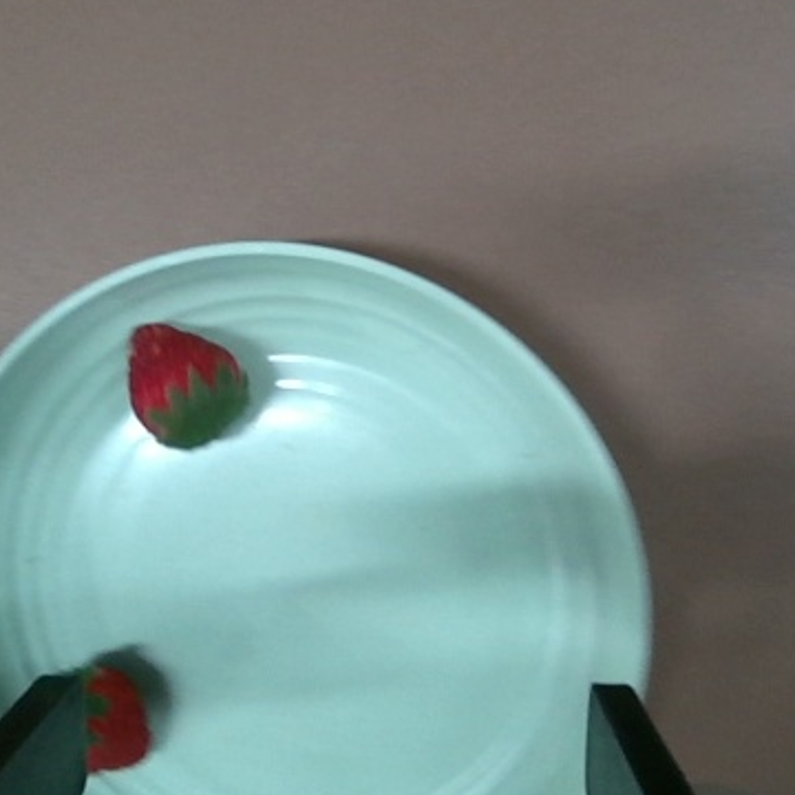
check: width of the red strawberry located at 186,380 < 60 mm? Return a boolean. True
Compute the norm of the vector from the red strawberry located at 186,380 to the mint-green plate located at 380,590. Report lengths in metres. 0.082 m
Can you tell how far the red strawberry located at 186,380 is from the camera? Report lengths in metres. 0.216 m
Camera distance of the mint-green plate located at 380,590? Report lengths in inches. 9.7 in
